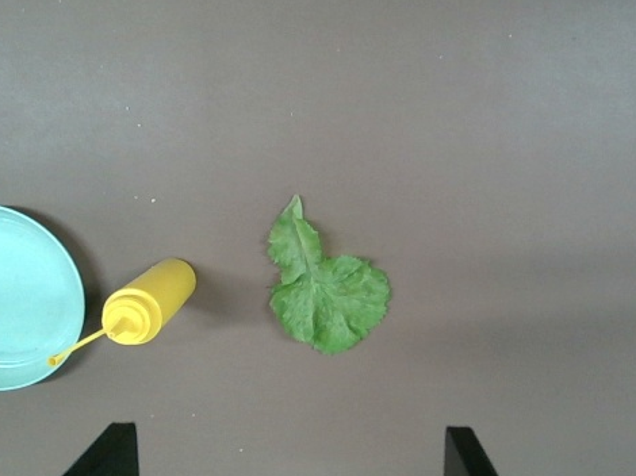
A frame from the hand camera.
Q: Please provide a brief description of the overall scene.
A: Several items rest on a plain greyish-brown surface, viewed from above. A green leaf lies near the middle, with a yellow squeeze bottle and a partly visible light blue round dish to its left. Two black gripper fingers are visible along the bottom edge.
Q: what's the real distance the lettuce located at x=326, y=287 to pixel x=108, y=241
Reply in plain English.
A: About 23.3 cm apart.
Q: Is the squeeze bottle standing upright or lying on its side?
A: Lying on its side
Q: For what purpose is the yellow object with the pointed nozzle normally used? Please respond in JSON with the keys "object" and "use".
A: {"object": "squeeze bottle", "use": "dispensing condiments or sauces"}
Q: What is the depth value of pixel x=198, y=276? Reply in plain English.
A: Close to 55.7 cm.
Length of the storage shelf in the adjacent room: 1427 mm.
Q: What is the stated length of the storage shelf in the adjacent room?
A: 1427 mm
